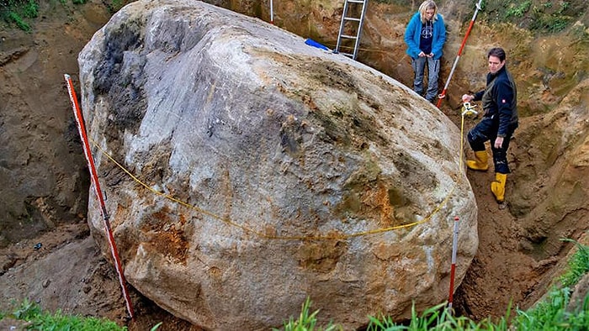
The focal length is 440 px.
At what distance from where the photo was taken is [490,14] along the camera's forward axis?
6023 mm

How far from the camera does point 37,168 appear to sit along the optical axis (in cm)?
630

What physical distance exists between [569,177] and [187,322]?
4.19 m

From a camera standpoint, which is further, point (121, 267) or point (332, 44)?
point (332, 44)

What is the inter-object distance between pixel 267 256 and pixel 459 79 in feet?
13.5

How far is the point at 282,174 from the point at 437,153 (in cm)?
167

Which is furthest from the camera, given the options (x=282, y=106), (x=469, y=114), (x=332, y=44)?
(x=332, y=44)

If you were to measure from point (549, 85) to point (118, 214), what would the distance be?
17.0 feet

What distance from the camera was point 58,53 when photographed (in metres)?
6.84

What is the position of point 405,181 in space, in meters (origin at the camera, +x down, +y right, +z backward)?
(0.14, 0.97, -3.92)

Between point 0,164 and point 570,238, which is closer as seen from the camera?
point 570,238

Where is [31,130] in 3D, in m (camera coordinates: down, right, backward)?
(-0.50, -3.76, -6.36)

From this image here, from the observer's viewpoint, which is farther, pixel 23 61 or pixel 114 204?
pixel 23 61

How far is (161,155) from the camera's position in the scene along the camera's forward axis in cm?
446

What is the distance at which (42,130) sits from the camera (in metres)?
6.45

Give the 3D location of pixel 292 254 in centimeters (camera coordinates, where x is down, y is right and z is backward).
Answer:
(76, -2, -379)

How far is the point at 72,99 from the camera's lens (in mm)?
4340

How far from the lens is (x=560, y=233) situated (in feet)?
14.7

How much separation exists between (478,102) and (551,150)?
134 cm

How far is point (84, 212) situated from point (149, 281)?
271 centimetres

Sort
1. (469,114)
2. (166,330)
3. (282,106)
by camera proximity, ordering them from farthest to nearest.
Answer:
(469,114) → (166,330) → (282,106)

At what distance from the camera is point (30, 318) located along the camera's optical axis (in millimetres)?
3180

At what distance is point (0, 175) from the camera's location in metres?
6.04
